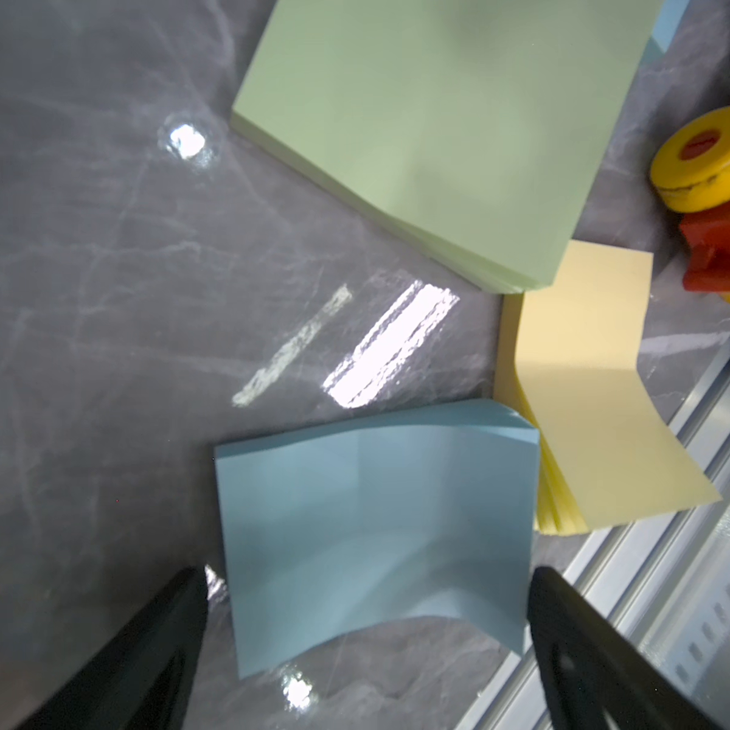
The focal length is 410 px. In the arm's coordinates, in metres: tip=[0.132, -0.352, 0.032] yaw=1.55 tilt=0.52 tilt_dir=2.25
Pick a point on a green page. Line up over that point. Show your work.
Green page: pixel (441, 110)
Where the gripper would land: (358, 570)
Offset right in the image ≈ 0.019 m
Offset up in the image ≈ 0.101 m
Image right, in the arm's axes = (cos(yaw), sin(yaw)) = (cos(1.55), sin(1.55)) = (0.021, 1.000)
Image up, in the arm's axes = (-sin(yaw), cos(yaw)) = (-1.000, 0.021)
Move = offset right × image right + offset up × image up = 0.019 × (0.021, 1.000) + 0.101 × (-1.000, 0.021) = (-0.101, 0.021) m
Goal = tip + move = (0.132, -0.352) + (-0.101, 0.021) = (0.031, -0.331) m
Distance to move = √((-0.101)² + 0.021²) = 0.103 m
Already lined up (within 0.02 m)? 0.103 ≥ 0.02, so no
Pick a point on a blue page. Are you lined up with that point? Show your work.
Blue page: pixel (376, 515)
Where the gripper would land: (358, 570)
Offset right in the image ≈ 0.005 m
Offset up in the image ≈ 0.013 m
Image right, in the arm's axes = (cos(yaw), sin(yaw)) = (cos(1.55), sin(1.55)) = (0.021, 1.000)
Image up, in the arm's axes = (-sin(yaw), cos(yaw)) = (-1.000, 0.021)
Move = offset right × image right + offset up × image up = 0.005 × (0.021, 1.000) + 0.013 × (-1.000, 0.021) = (-0.013, 0.005) m
Goal = tip + move = (0.132, -0.352) + (-0.013, 0.005) = (0.119, -0.347) m
Distance to move = √((-0.013)² + 0.005²) = 0.014 m
Lined up (within 0.02 m)? 0.014 < 0.02, so yes
